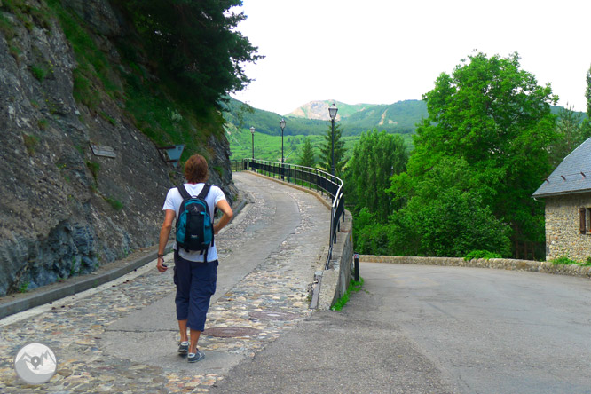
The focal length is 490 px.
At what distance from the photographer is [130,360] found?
14.6 feet

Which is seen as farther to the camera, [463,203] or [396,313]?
[463,203]

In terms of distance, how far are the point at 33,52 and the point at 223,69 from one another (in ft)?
23.8

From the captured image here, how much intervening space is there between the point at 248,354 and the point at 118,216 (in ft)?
23.5

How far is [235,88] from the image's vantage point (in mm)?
18484

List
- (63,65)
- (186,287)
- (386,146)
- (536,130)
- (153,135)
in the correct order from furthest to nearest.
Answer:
(386,146)
(536,130)
(153,135)
(63,65)
(186,287)

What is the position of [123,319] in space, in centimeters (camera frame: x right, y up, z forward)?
(-214, -152, 614)

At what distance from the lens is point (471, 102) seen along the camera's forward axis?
105ft

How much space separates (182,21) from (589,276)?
50.3 ft

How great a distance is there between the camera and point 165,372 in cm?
412

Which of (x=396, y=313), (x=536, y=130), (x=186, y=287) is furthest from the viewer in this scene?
(x=536, y=130)

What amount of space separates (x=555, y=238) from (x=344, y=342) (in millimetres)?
23597

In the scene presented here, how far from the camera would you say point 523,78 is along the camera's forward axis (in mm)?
32156

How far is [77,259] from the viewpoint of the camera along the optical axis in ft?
27.8

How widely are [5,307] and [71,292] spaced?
1.53 m

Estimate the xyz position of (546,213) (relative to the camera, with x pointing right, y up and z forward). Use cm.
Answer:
(1340, -88, 2628)

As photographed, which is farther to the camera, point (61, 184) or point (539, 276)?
point (539, 276)

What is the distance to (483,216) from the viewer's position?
25.6 meters

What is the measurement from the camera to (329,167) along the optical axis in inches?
2921

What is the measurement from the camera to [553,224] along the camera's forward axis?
2531cm

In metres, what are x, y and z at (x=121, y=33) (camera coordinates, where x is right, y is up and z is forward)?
(-5.99, 5.63, 16.89)

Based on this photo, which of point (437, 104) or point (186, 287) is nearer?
point (186, 287)

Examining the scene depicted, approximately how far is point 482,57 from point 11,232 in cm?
3384
